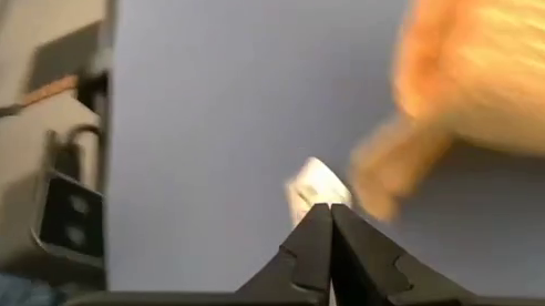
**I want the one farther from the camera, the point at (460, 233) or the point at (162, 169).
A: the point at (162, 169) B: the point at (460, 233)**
A

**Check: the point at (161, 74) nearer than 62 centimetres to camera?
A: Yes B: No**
A

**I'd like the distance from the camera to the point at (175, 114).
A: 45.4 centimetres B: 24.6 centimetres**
B

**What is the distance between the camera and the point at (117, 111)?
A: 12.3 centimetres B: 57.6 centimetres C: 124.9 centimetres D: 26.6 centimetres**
D

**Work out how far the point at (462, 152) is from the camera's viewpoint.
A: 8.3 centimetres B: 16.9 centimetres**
B

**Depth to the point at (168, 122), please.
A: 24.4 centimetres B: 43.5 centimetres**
A

